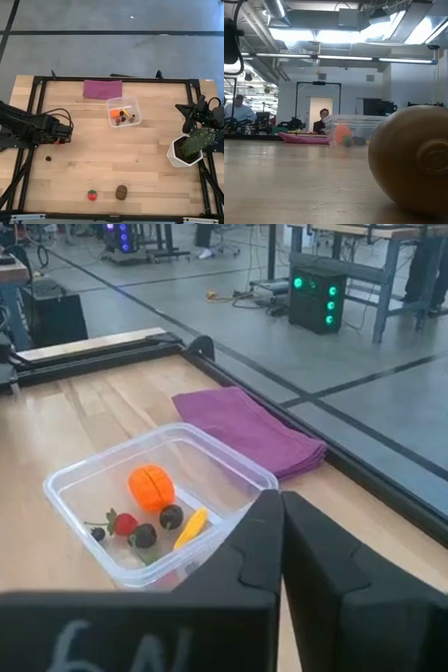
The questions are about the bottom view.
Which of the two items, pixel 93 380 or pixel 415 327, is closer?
pixel 93 380

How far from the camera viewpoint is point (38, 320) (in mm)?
2280

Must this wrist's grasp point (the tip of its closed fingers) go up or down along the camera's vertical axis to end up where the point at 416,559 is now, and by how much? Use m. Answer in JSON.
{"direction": "down", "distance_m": 0.089}

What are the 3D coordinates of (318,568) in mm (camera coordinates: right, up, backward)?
(16, -20, -66)

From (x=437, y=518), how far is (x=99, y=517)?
0.348 meters

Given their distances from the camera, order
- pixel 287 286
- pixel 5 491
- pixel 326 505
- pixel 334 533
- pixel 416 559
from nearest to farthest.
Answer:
1. pixel 334 533
2. pixel 416 559
3. pixel 326 505
4. pixel 5 491
5. pixel 287 286

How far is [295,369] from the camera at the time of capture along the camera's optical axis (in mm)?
2879

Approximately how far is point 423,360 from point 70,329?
2.483 metres

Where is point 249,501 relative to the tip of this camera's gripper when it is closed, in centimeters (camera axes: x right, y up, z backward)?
(1.1, -3.8, -30.5)

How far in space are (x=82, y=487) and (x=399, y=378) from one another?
272.6cm

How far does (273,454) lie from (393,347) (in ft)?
10.184

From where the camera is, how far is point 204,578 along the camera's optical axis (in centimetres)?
6.2

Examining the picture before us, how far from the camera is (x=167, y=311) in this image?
4.056m

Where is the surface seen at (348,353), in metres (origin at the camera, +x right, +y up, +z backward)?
(0.980, 0.751, -3.130)

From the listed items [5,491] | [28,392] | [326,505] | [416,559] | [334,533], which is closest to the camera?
[334,533]

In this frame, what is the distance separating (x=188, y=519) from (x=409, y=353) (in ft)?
10.445

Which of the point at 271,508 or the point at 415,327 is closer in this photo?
the point at 271,508

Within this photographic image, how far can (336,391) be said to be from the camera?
2.590 meters

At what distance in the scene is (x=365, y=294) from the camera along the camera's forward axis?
3.601 meters

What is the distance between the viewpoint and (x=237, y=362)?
2.986 metres

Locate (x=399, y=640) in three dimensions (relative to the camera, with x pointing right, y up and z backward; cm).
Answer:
(1.7, -1.9, -3.9)

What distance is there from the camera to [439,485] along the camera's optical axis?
1.791 meters

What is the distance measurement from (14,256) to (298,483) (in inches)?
77.19

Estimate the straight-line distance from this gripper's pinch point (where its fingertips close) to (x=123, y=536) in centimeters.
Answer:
32.7

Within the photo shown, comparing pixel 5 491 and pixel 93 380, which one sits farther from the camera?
pixel 93 380

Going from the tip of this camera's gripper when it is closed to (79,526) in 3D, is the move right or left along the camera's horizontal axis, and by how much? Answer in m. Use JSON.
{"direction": "left", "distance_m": 0.135}

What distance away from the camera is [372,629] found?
46 mm
